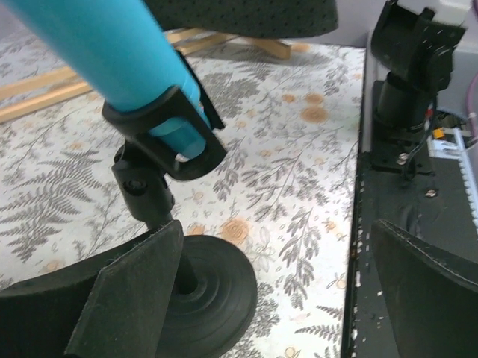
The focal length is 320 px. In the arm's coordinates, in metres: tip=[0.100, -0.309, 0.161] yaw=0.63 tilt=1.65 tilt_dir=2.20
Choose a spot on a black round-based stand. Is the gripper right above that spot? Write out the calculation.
Black round-based stand: at (214, 292)
Going straight down, the gripper lands at: (279, 337)
Offset right in the image ≈ -0.054 m
Offset up in the image ≈ 0.028 m
Image right, in the arm's axes = (cos(yaw), sin(yaw)) = (cos(0.63), sin(0.63)) = (0.808, 0.589)
Image up, in the arm's axes = (-sin(yaw), cos(yaw)) = (-0.589, 0.808)
Move = offset right · image right + offset up · image up = -0.054 · (0.808, 0.589) + 0.028 · (-0.589, 0.808) = (-0.060, -0.009) m
Goal = tip + move = (0.100, -0.309) + (-0.060, -0.009) = (0.040, -0.318) m
Length of the move = √((-0.060)² + (-0.009)²) = 0.061 m
Lined up (within 0.02 m)? 0.061 ≥ 0.02, so no
